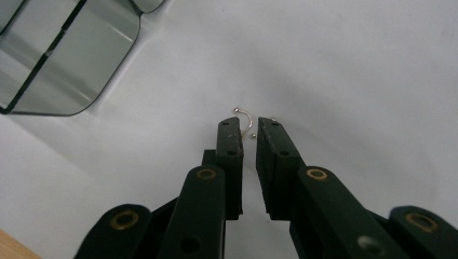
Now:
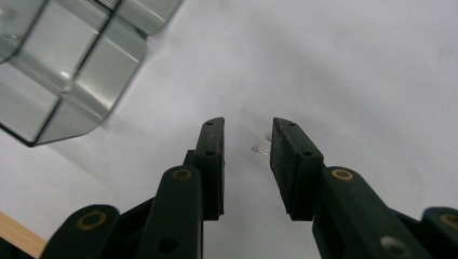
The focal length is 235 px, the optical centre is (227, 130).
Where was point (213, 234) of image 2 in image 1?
hidden
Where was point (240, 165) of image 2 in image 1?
hidden
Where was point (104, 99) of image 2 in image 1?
[92, 80]
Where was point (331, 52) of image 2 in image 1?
[332, 34]
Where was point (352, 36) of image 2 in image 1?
[353, 18]
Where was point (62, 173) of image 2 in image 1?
[43, 163]
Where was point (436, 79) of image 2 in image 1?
[441, 62]
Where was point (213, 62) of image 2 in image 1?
[210, 43]
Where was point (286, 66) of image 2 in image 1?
[287, 48]
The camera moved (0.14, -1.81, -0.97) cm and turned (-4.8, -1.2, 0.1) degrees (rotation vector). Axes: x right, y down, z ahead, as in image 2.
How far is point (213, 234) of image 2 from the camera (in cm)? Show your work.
Match in image 1: hidden, so can't triangulate
Depth ≈ 14.1 cm
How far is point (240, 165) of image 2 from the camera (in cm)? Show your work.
Match in image 1: hidden, so can't triangulate
Depth ≈ 13.5 cm
